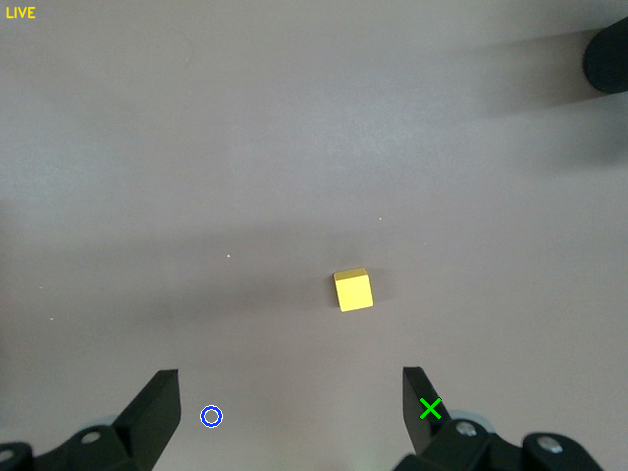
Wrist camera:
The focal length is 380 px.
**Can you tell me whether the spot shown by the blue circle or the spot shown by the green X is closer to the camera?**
The spot shown by the green X.

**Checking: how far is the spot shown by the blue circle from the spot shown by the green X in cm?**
63.8 cm.

